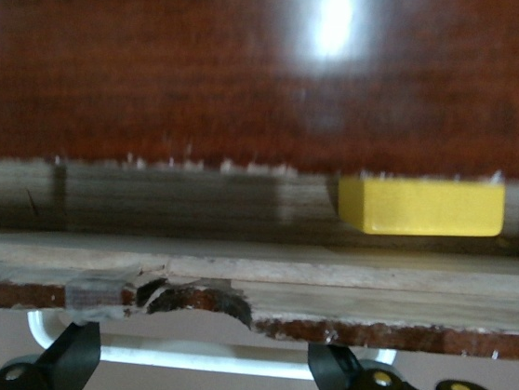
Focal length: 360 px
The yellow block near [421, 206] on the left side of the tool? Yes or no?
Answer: No.
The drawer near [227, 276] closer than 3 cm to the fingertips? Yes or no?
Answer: No.
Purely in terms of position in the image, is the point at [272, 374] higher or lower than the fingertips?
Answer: Lower.
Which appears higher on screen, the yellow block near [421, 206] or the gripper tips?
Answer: The yellow block near [421, 206].
